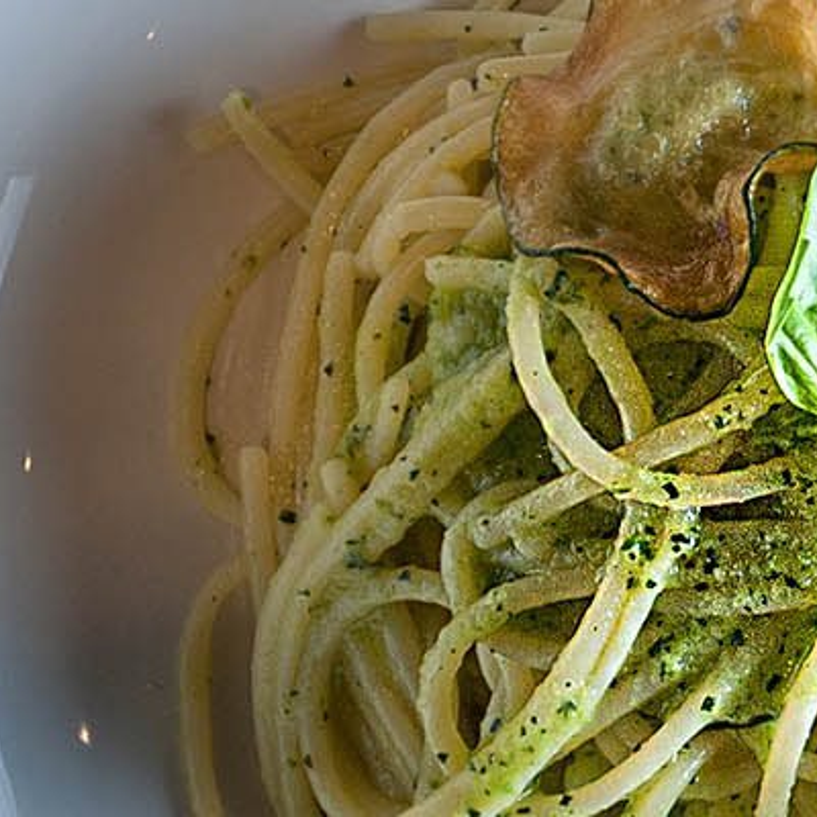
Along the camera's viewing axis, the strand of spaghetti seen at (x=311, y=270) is 243 millimeters out.
